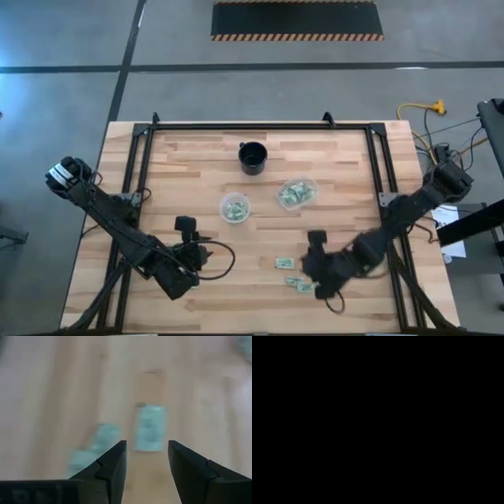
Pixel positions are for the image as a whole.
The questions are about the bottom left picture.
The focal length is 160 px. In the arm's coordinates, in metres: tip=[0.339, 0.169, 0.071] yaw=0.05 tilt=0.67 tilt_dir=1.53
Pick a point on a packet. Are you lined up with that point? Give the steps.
Packet: pixel (150, 427)
Where the gripper would land, going straight down: (139, 458)
Error right in the picture ≈ 0.014 m
Error up in the picture ≈ 0.037 m
Picture right, in the arm's axes = (cos(yaw), sin(yaw)) = (cos(0.05), sin(0.05)) = (0.999, 0.050)
Picture up, in the arm's axes = (-sin(yaw), cos(yaw)) = (-0.050, 0.999)
Move = error right × picture right + error up × picture up = 0.014 × (0.999, 0.050) + 0.037 × (-0.050, 0.999) = (0.012, 0.038) m
Target = tip + move = (0.339, 0.169) + (0.012, 0.038) = (0.351, 0.207) m
Distance to move = √(0.012² + 0.038²) = 0.040 m
Lined up (within 0.02 m)? 0.040 ≥ 0.02, so no
